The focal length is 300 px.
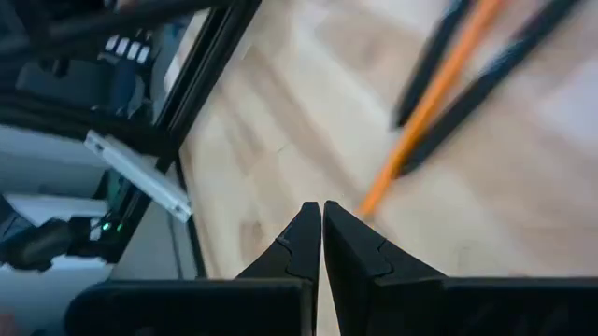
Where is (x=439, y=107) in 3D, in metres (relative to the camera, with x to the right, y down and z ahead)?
(0.077, -0.032, 0.164)

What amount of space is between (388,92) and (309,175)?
0.263 feet

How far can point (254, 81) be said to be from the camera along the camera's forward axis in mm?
311

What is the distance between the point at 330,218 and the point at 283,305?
0.057m

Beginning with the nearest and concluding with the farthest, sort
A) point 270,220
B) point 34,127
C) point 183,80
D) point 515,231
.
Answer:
point 515,231
point 270,220
point 34,127
point 183,80

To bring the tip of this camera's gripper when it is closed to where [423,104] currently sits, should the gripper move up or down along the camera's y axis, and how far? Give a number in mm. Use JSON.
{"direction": "up", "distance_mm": 54}

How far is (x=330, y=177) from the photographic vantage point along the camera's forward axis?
21.2 centimetres

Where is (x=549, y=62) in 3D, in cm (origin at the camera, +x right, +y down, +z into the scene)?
(11.1, -4.6, 13.1)

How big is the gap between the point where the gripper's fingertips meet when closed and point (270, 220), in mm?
147

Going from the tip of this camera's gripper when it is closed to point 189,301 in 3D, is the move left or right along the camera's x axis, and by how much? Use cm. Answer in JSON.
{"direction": "left", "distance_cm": 2.3}

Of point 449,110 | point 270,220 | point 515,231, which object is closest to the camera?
point 515,231

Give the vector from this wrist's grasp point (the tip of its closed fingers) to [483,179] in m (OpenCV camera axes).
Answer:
(0.077, -0.013, 0.033)

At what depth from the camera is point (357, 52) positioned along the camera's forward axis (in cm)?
21.5

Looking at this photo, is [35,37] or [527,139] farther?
[35,37]

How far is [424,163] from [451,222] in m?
0.034

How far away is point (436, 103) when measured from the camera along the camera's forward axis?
164mm

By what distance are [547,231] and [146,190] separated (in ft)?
1.222

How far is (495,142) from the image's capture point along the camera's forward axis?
141mm

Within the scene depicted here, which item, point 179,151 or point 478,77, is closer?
point 478,77

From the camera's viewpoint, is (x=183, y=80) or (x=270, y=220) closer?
(x=270, y=220)

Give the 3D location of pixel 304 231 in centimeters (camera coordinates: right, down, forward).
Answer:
(0.2, 1.7, 8.0)

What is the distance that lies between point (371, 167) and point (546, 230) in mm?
90

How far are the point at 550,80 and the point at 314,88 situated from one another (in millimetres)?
150

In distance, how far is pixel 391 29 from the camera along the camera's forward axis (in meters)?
0.196

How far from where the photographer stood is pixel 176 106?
0.410 metres

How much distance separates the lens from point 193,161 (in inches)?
15.12

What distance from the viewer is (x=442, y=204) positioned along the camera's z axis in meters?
0.154
